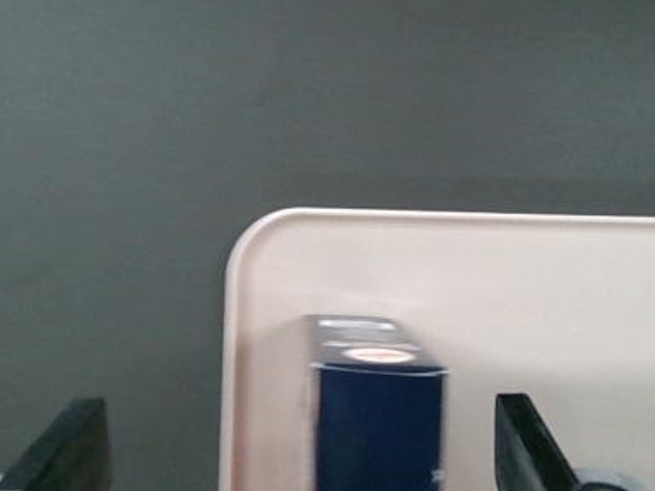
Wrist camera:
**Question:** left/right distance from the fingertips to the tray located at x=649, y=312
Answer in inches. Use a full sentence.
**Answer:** In the left-right direction, the tray located at x=649, y=312 is displaced from the claw by 6.6 in right.

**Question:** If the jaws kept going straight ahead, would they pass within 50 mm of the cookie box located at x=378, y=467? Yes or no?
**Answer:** Yes

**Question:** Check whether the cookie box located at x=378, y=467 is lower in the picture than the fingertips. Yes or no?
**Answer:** Yes.

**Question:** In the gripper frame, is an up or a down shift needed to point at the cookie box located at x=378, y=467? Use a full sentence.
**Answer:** In the tool frame, the vertical direction toward the cookie box located at x=378, y=467 is down.

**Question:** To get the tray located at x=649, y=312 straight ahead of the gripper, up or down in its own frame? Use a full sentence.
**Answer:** In the end effector's frame, the vertical direction toward the tray located at x=649, y=312 is down.

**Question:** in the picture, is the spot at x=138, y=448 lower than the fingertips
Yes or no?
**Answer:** Yes.

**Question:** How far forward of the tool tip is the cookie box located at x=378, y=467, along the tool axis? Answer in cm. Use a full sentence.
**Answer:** Moving straight along its axis, the tool tip reaches the level of the cookie box located at x=378, y=467 after 1.8 cm.

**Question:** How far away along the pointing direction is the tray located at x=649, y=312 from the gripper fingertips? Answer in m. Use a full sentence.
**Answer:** Ignoring sideways offset, the tray located at x=649, y=312 is ahead of the fingertips along the gripper's axis by 0.169 m.

